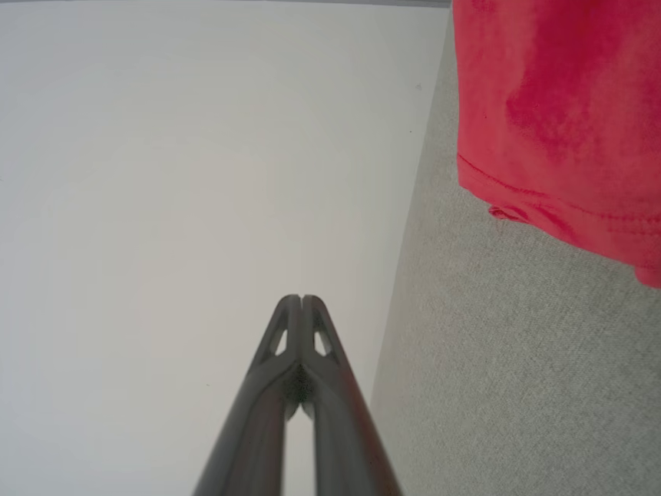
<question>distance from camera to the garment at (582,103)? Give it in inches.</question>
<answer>Looks like 5.9 in.</answer>
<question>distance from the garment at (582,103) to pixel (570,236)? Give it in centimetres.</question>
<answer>approx 5.2 cm</answer>
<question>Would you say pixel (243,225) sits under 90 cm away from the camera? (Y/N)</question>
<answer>Y</answer>
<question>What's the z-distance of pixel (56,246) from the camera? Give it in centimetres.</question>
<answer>Maybe 59.2 cm.</answer>
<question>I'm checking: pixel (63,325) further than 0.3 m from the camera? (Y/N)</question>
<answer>Y</answer>
